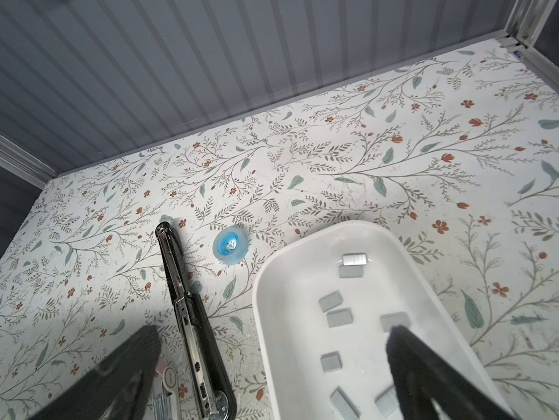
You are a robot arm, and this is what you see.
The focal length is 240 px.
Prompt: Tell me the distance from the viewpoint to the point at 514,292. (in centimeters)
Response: It's roughly 24.7 centimeters from the lens.

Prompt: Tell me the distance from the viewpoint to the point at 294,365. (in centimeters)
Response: It's roughly 25.6 centimeters from the lens.

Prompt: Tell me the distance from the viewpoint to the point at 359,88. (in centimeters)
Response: It's roughly 46.7 centimeters from the lens.

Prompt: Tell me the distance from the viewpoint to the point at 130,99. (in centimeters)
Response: It's roughly 53.2 centimeters from the lens.

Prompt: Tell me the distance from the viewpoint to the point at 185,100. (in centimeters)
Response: It's roughly 54.1 centimeters from the lens.

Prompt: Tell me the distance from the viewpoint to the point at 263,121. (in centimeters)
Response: It's roughly 50.6 centimeters from the lens.

